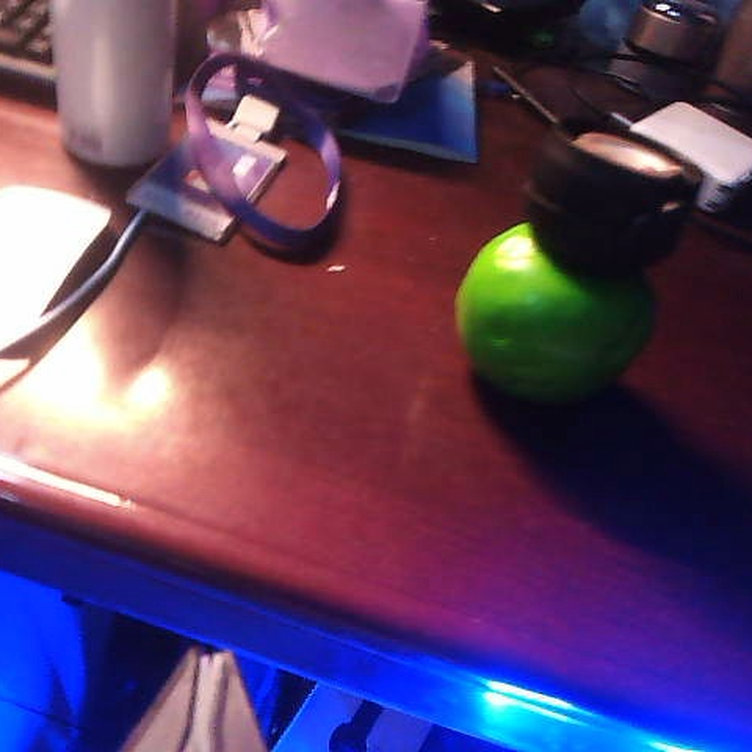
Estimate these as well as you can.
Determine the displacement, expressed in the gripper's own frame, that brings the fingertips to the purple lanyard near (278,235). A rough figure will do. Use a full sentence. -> Move the gripper 5 millimetres right, 39 millimetres down and 308 millimetres forward.
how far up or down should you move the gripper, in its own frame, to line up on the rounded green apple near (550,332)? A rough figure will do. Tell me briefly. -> The gripper should go 46 millimetres down.
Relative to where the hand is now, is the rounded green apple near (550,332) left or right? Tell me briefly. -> From what I can see, right.
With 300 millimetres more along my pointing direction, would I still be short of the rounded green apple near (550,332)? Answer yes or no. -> no
